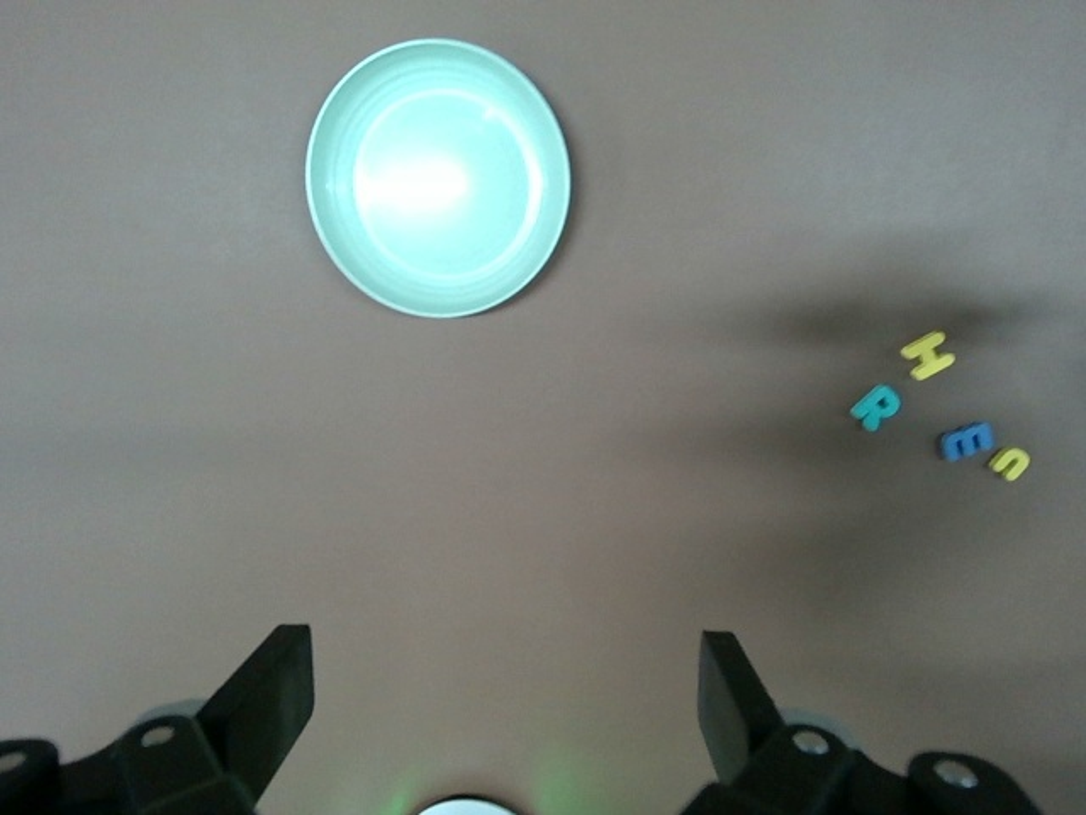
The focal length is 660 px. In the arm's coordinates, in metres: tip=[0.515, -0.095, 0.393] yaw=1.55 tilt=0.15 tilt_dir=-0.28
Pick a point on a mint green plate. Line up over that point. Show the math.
Mint green plate: at (438, 160)
Going straight down, the gripper lands at: (553, 380)
Gap right in the picture ~ -0.086 m
Gap up in the picture ~ 0.176 m
Picture right, in the arm's axes = (cos(yaw), sin(yaw)) = (cos(1.55), sin(1.55)) = (0.021, 1.000)
Picture up, in the arm's axes = (-sin(yaw), cos(yaw)) = (-1.000, 0.021)
Move = gap right * picture right + gap up * picture up = -0.086 * (0.021, 1.000) + 0.176 * (-1.000, 0.021) = (-0.178, -0.082) m
New position = tip + move = (0.515, -0.095) + (-0.178, -0.082) = (0.337, -0.177) m
Length of the move = sqrt((-0.178)**2 + (-0.082)**2) = 0.196 m
Lined up before the move (within 0.02 m)? 0.196 >= 0.02, so no
